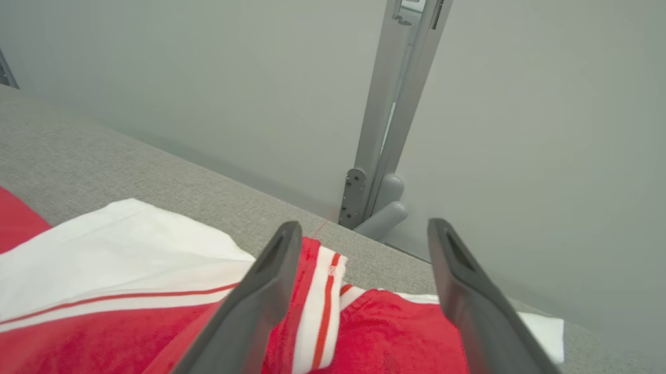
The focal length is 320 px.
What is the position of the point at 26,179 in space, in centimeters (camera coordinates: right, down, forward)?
(-24.9, -0.6, 26.6)

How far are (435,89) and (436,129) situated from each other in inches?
2.23

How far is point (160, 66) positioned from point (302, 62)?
27.9cm

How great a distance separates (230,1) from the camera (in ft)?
1.548

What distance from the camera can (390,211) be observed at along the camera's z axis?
0.556 meters

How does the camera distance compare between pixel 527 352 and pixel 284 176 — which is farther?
pixel 284 176

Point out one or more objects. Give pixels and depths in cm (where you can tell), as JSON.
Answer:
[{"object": "grey metal post", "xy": [387, 101], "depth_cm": 46.5}, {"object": "garment", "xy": [367, 361]}]

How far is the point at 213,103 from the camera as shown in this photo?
580 millimetres

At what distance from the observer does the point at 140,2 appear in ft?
1.742

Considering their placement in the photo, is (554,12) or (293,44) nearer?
(554,12)

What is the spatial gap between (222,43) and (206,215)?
34.5 centimetres

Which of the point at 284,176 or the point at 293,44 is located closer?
the point at 293,44

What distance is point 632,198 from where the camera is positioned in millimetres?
387

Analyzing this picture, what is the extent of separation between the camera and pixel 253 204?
30.8 cm

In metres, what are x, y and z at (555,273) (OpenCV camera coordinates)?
(0.359, 0.139, 0.484)

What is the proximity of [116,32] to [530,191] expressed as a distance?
0.730 m

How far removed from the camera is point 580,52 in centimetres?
34.2

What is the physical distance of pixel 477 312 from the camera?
7.1 cm
